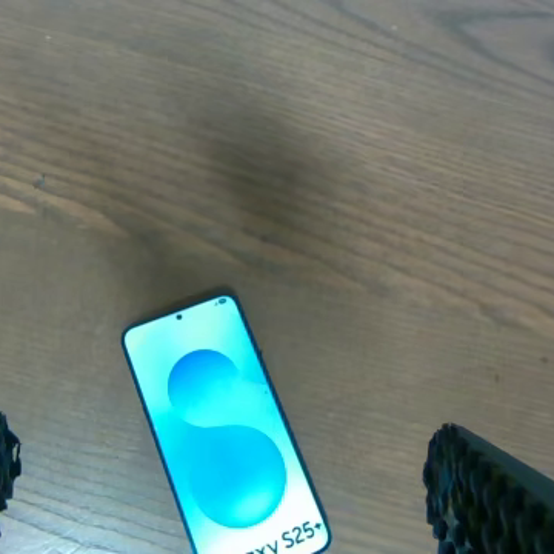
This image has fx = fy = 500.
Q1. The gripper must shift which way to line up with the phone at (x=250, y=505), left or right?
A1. right

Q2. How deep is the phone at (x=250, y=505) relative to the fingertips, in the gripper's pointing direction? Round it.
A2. ~12cm

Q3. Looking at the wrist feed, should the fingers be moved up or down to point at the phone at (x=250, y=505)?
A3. down

